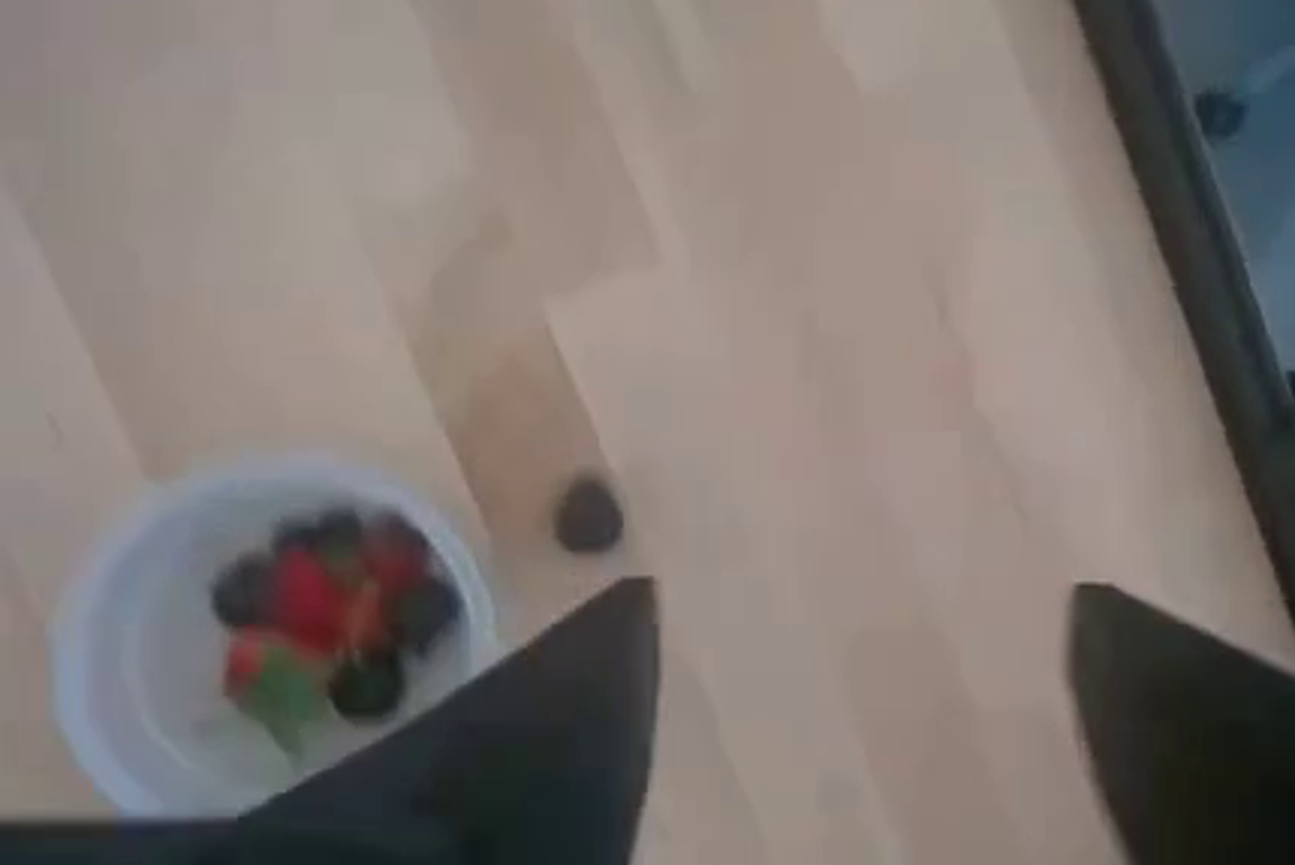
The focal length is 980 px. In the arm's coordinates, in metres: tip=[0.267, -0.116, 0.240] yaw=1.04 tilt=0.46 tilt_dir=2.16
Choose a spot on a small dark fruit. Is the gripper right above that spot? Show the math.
Small dark fruit: at (423, 613)
Where the gripper would land: (646, 575)
Offset right in the image: about -0.074 m
Offset up in the image: about -0.011 m
Image right, in the arm's axes = (cos(yaw), sin(yaw)) = (cos(1.04), sin(1.04)) = (0.506, 0.862)
Image up, in the arm's axes = (-sin(yaw), cos(yaw)) = (-0.862, 0.506)
Move = offset right * image right + offset up * image up = -0.074 * (0.506, 0.862) + (-0.011) * (-0.862, 0.506) = (-0.028, -0.069) m
Target = tip + move = (0.267, -0.116) + (-0.028, -0.069) = (0.239, -0.185) m
Length of the move = sqrt((-0.028)^2 + (-0.069)^2) = 0.074 m
Lined up (within 0.02 m)? 0.074 >= 0.02, so no
